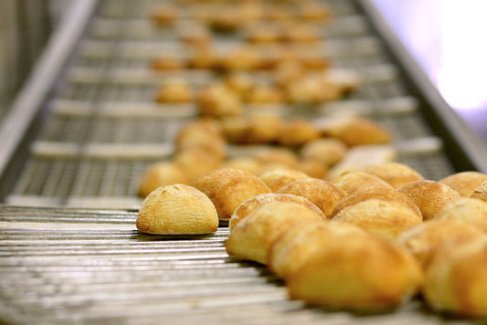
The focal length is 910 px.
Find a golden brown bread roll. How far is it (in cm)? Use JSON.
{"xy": [356, 274], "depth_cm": 60.6}
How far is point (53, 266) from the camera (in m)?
0.699
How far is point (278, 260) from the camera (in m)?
0.677
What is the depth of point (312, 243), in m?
0.660
